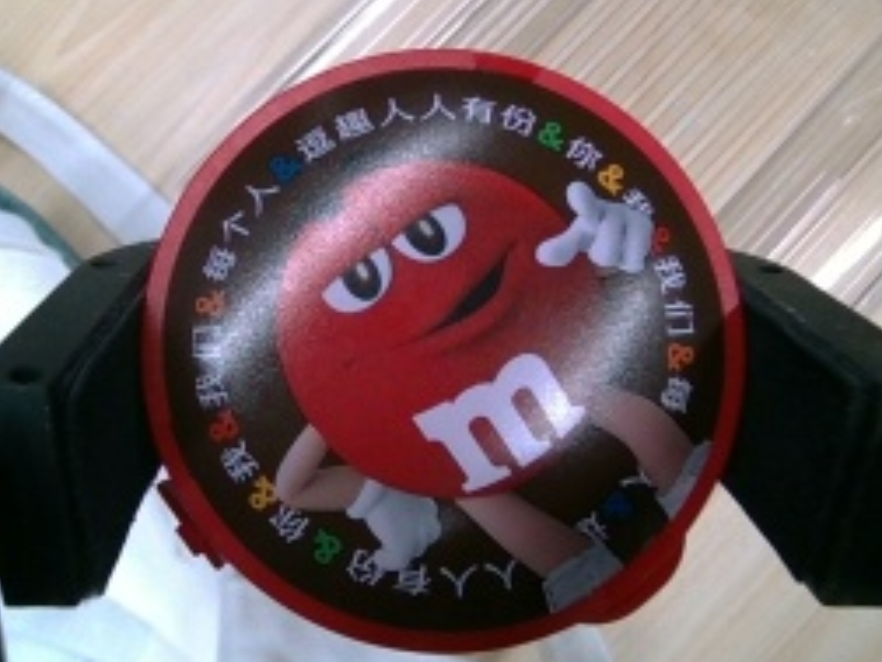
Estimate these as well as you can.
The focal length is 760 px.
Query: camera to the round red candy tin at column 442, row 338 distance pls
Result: The camera is 8.4 centimetres from the round red candy tin at column 442, row 338.
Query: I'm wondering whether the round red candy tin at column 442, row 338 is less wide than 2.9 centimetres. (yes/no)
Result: no
